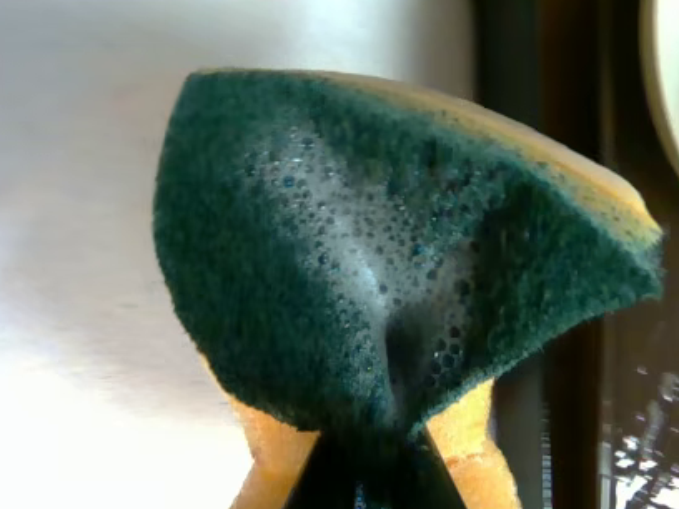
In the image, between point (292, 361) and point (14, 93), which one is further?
point (14, 93)

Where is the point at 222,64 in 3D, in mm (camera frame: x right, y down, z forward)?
(-33, -54, 155)

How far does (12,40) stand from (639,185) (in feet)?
0.634

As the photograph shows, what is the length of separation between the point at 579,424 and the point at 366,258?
0.445 feet

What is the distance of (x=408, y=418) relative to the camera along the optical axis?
0.080 meters

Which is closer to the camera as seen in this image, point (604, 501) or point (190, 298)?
point (190, 298)

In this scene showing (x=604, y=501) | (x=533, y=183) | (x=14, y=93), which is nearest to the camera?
(x=533, y=183)

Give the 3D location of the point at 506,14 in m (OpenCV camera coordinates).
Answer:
(0.050, -0.071, 0.155)

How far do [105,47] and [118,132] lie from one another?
2.3 cm

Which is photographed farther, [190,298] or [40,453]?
[40,453]

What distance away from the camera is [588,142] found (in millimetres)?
169

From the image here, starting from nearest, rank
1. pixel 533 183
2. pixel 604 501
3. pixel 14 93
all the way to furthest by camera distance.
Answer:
pixel 533 183 < pixel 14 93 < pixel 604 501

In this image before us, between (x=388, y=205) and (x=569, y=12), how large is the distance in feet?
0.418

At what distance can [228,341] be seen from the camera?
0.284 ft

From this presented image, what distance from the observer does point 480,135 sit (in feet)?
0.263

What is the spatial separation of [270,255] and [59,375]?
4.20 inches

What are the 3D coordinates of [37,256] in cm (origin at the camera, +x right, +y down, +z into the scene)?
(-8.3, 0.1, 15.5)

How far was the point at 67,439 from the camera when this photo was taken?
6.27 inches

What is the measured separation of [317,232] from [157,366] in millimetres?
98

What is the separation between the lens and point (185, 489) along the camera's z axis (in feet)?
0.534

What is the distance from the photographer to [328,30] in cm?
15.5

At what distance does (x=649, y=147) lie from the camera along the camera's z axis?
17.2 centimetres

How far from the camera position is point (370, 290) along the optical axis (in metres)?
0.082
